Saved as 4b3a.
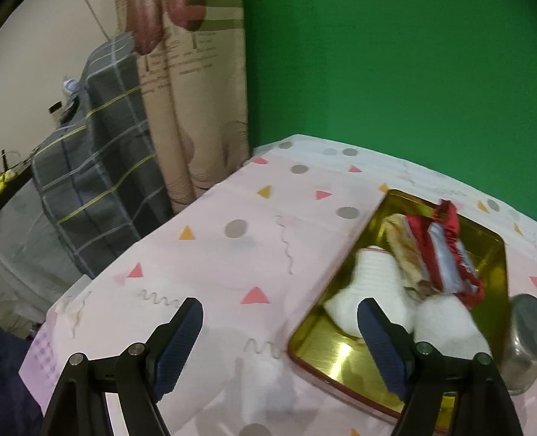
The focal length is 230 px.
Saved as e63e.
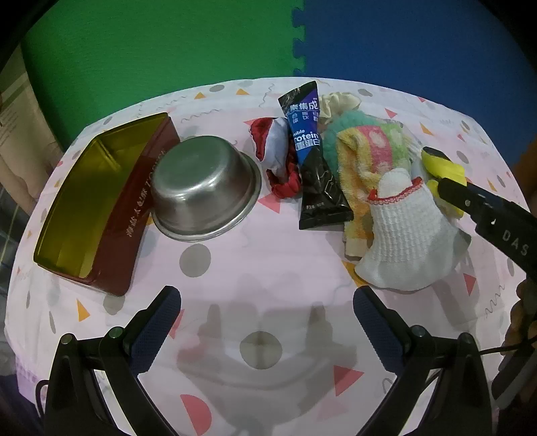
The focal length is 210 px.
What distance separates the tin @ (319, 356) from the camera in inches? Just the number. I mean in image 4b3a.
6.9
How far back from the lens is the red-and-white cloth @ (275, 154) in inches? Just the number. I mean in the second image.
6.6
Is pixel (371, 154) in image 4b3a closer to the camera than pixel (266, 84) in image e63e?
no
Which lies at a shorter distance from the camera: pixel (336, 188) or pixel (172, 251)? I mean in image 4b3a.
pixel (172, 251)
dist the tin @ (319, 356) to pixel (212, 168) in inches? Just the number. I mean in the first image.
16.1
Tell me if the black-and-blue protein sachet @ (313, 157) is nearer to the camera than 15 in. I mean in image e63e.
yes
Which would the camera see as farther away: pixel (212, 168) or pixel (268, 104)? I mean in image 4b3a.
pixel (268, 104)
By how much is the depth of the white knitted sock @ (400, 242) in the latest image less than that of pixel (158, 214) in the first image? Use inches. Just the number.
23.1
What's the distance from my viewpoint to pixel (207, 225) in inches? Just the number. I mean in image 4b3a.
12.9
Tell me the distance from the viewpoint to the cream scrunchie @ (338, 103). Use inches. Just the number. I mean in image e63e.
8.4
